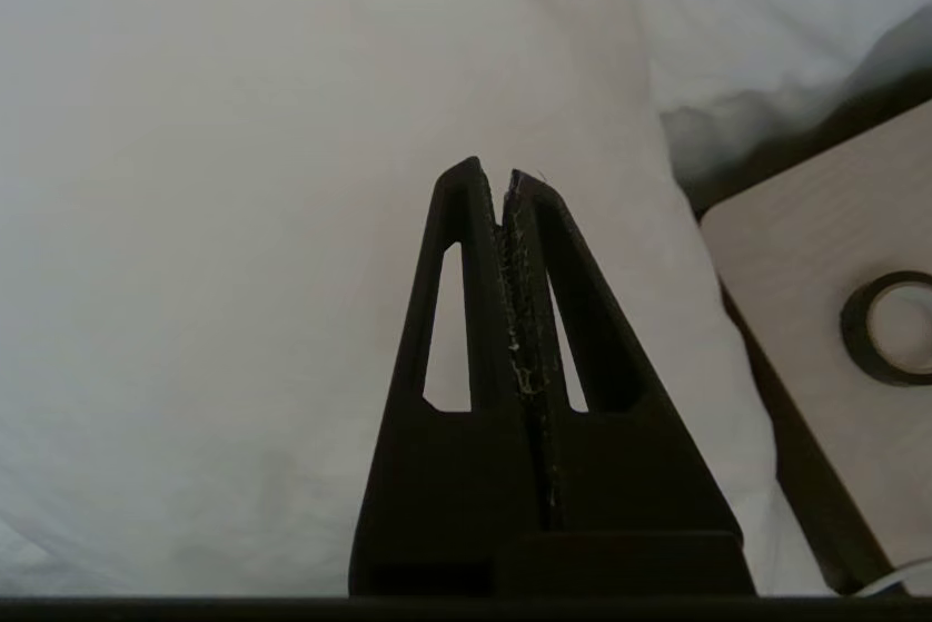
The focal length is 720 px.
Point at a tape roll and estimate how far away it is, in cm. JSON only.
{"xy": [913, 286], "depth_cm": 35.7}
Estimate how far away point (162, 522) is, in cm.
27.8
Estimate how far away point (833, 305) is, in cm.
37.4
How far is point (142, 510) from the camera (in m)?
0.278
